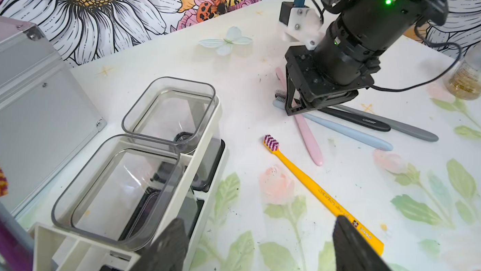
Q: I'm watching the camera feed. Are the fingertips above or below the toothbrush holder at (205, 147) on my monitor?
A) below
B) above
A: A
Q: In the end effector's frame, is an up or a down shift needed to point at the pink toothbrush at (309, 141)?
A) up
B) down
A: B
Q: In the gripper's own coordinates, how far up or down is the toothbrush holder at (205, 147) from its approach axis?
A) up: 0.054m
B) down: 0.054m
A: B
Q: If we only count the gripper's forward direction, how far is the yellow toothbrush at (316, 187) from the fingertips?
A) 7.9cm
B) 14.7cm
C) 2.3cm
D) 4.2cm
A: B
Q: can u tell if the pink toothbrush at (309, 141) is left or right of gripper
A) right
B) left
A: A
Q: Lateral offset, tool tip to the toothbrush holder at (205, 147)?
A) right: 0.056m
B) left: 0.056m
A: B
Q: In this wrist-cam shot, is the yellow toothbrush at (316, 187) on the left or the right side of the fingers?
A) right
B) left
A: A
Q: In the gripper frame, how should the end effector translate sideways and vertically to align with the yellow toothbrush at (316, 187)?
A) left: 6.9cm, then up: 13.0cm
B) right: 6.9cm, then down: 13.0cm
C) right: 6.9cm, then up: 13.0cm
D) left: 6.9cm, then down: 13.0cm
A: B
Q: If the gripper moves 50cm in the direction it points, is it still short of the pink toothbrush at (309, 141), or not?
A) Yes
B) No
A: B
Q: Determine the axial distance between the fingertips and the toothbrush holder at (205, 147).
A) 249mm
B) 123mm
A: B
